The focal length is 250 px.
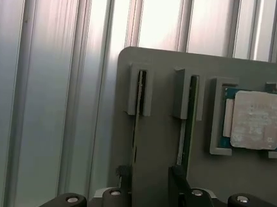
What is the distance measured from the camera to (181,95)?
17.9 cm

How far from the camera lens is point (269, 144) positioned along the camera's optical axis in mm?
193

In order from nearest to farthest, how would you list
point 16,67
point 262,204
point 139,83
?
point 262,204, point 139,83, point 16,67

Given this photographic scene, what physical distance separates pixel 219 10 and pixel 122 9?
80mm

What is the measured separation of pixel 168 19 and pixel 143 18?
0.066 ft

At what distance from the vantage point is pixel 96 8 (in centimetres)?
19.6

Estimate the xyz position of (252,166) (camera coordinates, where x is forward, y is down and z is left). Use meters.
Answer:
(0.205, 0.051, -0.092)

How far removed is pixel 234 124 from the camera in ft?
0.617

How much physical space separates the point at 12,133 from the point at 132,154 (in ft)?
0.313

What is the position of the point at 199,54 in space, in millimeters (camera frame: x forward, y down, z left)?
(198, -38, -47)

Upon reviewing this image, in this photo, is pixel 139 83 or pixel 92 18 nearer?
pixel 139 83

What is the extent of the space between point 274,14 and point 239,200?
0.574ft

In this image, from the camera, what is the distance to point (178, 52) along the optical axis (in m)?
0.197

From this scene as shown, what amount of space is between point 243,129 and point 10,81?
0.180 m

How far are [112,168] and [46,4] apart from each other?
0.137m

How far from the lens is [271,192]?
20.9 cm

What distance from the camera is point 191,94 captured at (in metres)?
0.176

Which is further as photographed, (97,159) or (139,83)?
(97,159)

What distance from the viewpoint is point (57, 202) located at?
0.330 ft

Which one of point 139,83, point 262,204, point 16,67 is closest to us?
point 262,204

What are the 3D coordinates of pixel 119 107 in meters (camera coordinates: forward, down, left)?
(0.195, 0.003, 0.015)

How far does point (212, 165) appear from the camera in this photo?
201mm

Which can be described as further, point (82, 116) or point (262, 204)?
point (82, 116)
